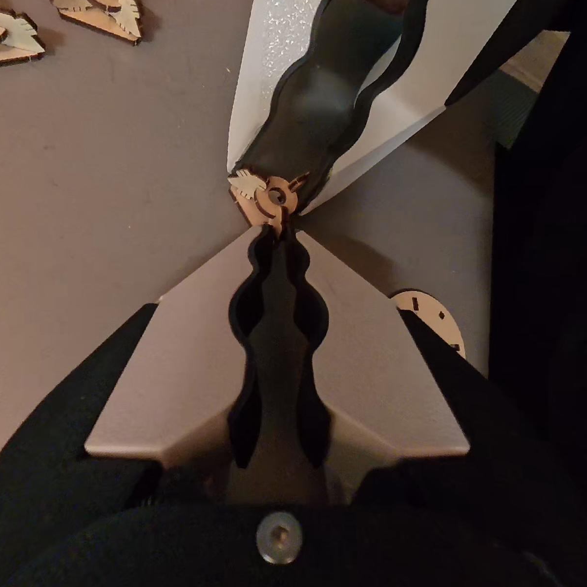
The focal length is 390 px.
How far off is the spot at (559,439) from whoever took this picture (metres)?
0.162 metres
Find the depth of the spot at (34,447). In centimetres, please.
6.5 centimetres
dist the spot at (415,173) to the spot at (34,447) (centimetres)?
20.0 centimetres
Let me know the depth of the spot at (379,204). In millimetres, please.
192 millimetres
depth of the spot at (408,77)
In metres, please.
0.126 metres
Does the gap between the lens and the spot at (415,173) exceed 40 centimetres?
No
